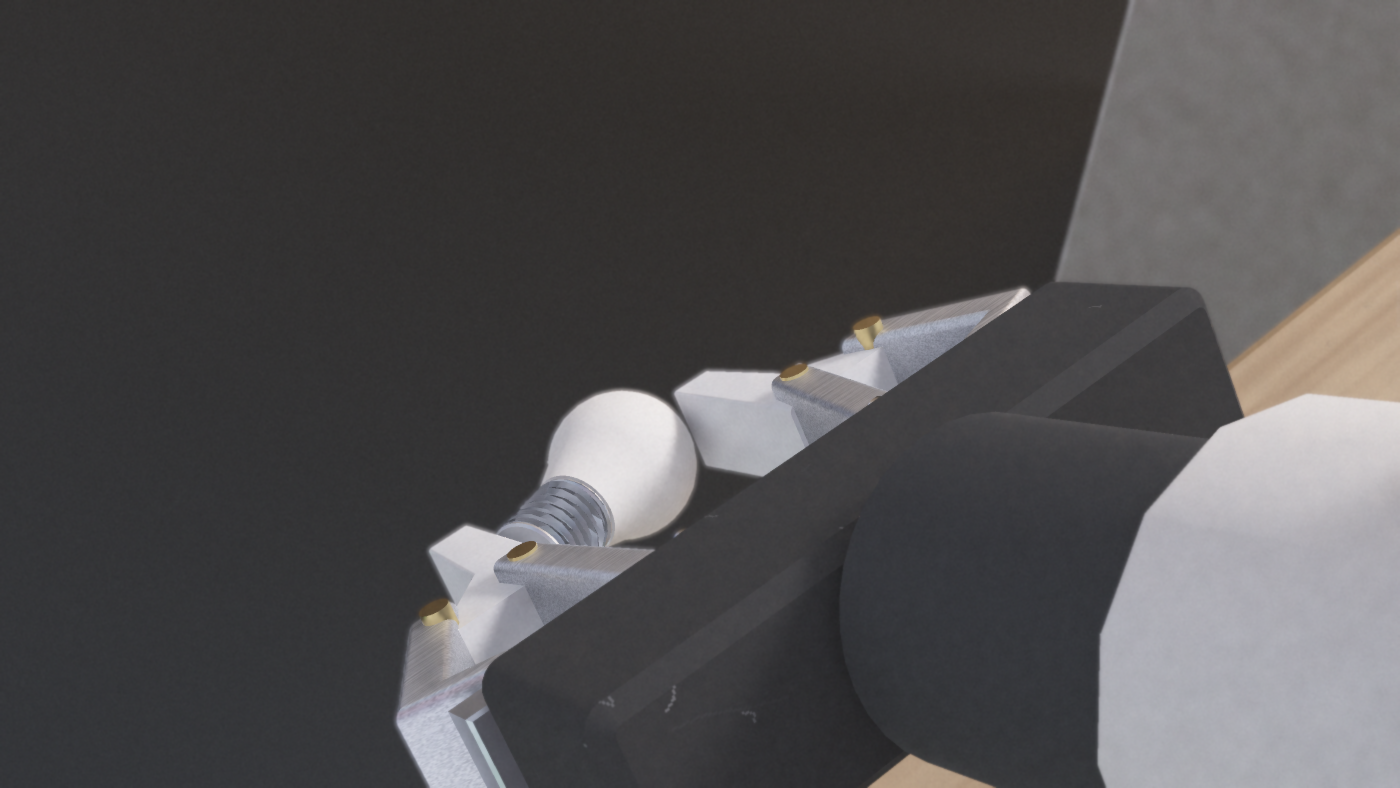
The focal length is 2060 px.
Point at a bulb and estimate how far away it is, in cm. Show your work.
Location: (610, 474)
Opposite edges: (549, 450), (670, 521)
Size in pixels = sqrt((670 - 549)^2 + (521 - 450)^2) = 140 px
True size ≈ 2.2 cm
Depth = focal length * true size / size in pixels = 2060 * 2.2 / 140 = 32.4 cm
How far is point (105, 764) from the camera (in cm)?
127.3
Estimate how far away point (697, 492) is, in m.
1.364
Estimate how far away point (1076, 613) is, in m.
0.200
